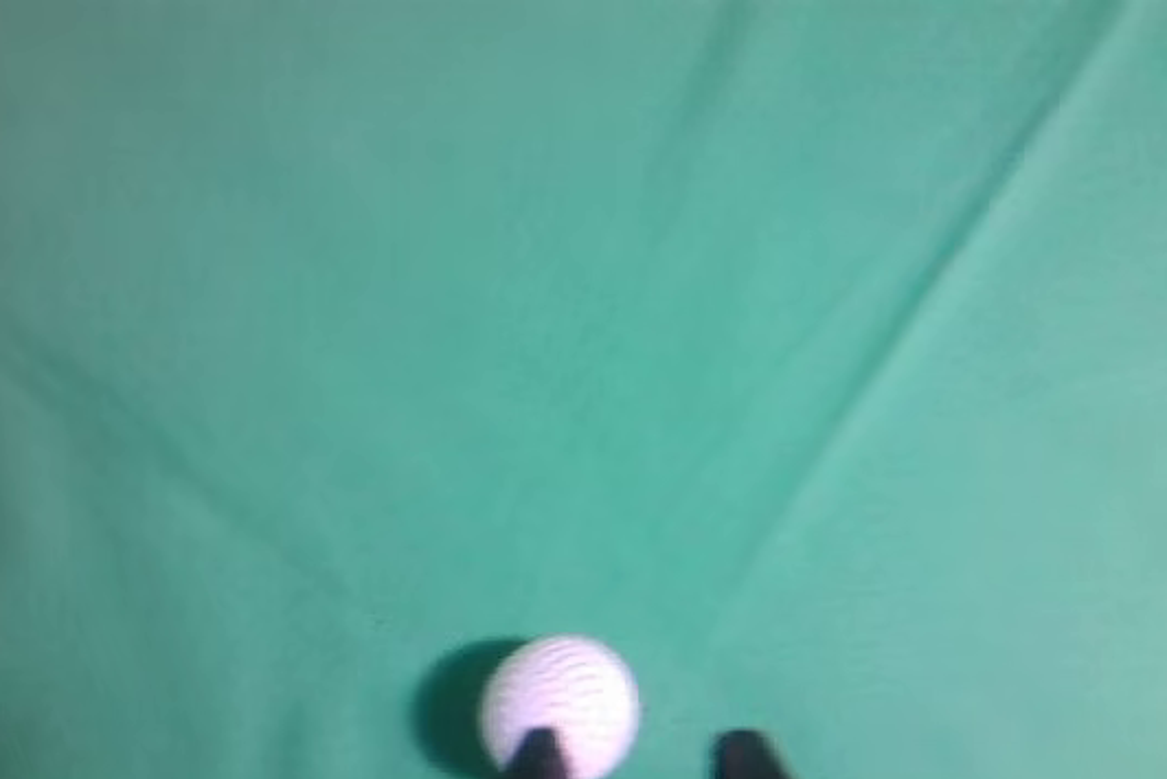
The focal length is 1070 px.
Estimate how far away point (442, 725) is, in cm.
35.6
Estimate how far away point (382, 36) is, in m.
0.396
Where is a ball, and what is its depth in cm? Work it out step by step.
Pixel: (567, 685)
Edge pixels: (488, 688), (637, 726)
Size in pixels = sqrt((637 - 488)^2 + (726 - 688)^2) = 154 px
Actual size: about 5.0 cm
Distance from the camera = focal length * actual size / size in pixels = 1070 * 5.0 / 154 = 34.7 cm
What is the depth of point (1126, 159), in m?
0.408
